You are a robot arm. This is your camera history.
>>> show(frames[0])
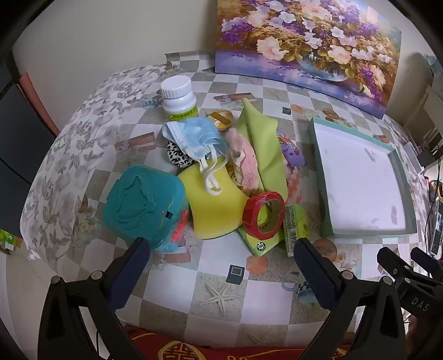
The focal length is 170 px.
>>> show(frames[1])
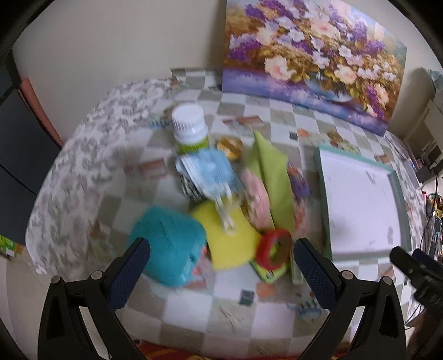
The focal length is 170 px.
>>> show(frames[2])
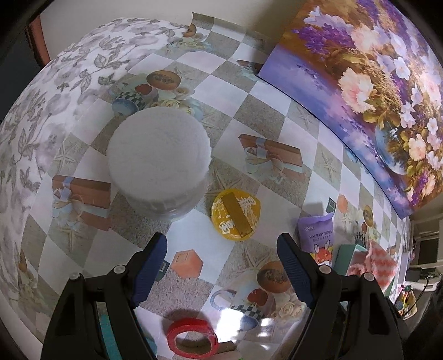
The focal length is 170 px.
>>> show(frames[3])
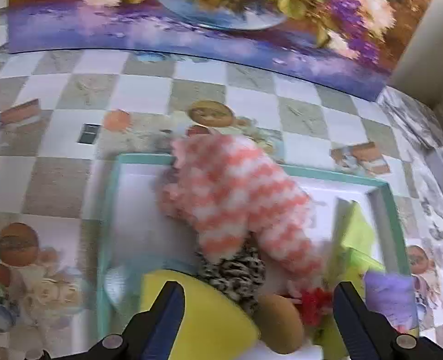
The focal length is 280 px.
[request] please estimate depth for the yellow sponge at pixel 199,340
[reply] about 14.0 centimetres
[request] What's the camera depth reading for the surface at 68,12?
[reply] about 28.6 centimetres
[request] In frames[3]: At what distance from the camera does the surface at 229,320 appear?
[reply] about 14.3 centimetres
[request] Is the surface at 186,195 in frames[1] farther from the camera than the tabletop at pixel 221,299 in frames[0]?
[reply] yes
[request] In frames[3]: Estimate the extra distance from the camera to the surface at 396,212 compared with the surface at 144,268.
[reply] about 7.8 centimetres
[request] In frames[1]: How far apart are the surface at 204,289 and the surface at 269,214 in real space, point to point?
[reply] about 14.4 centimetres
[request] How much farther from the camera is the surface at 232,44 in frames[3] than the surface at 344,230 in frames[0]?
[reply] 13.2 centimetres
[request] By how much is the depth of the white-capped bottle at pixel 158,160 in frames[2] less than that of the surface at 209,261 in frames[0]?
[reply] 14.0 centimetres
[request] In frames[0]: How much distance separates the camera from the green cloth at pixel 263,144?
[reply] about 21.3 centimetres
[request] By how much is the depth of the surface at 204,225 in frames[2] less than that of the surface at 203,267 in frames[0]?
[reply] 3.7 centimetres
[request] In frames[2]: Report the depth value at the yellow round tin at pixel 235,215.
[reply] about 16.0 centimetres
